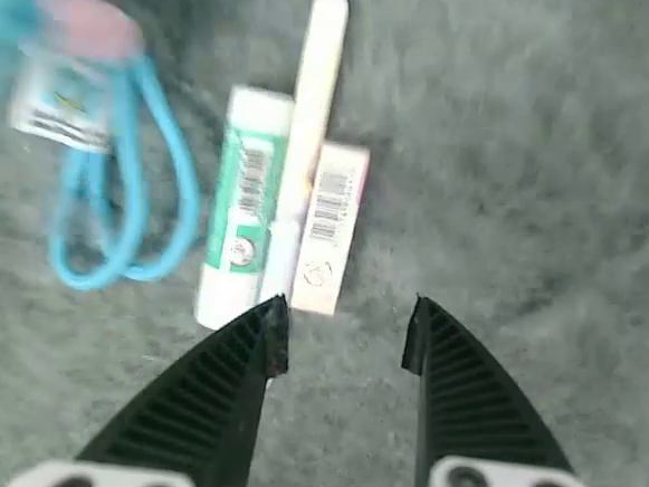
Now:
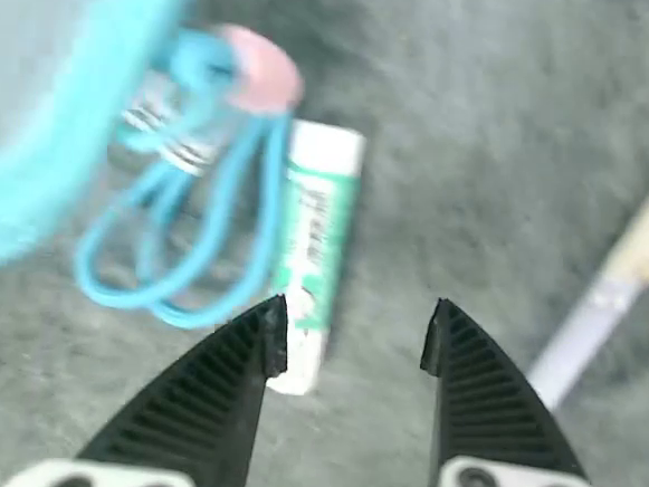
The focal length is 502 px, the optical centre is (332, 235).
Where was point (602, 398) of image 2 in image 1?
[516, 327]
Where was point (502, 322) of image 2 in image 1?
[420, 261]
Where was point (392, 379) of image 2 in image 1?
[324, 319]
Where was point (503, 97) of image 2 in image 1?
[406, 52]
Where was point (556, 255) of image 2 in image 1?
[465, 197]
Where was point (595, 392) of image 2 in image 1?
[510, 322]
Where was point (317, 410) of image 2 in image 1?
hidden
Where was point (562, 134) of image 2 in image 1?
[463, 85]
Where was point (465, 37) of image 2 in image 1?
out of view
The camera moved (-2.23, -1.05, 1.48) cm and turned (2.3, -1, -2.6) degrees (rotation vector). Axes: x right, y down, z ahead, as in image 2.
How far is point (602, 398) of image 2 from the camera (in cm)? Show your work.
In image 1: (516, 327)
Lens distortion: small
Without the rotation = (516, 327) rotated by (-2.3, 1, 2.6) degrees = (523, 357)
Disparity in x = 523 - 602 = -79 px
Pixels from centre = 523 - 332 = 191 px
Depth = (focal length · move right - pixels from centre · move ahead) / disparity = (502 · (-2.23) - 191 · 1.48) / (-79) = (-1119.46 - 282.68) / (-79) = -1402.14 / (-79) = 17.7 cm
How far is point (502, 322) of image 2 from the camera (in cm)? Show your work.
In image 1: (420, 261)
Lens distortion: small
Without the rotation = (420, 261) rotated by (-2.3, 1, 2.6) degrees = (428, 286)
Disparity in x = 428 - 502 = -74 px
Pixels from centre = 428 - 332 = 96 px
Depth = (focal length · move right - pixels from centre · move ahead) / disparity = (502 · (-2.23) - 96 · 1.48) / (-74) = (-1119.46 - 142.08) / (-74) = -1261.54 / (-74) = 17.0 cm
